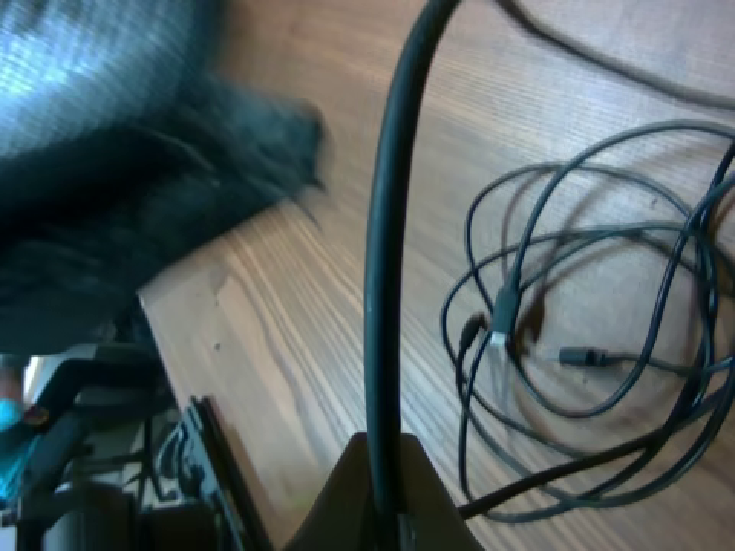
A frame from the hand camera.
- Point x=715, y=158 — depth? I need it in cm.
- Looks like 20.4 cm.
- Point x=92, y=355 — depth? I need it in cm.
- Looks like 230.7 cm.
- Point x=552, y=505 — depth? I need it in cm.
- Looks like 23.3 cm.
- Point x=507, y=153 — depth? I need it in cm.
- Looks like 28.7 cm.
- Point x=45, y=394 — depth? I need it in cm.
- Looks like 215.3 cm.
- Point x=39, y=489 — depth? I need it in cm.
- Looks like 34.9 cm.
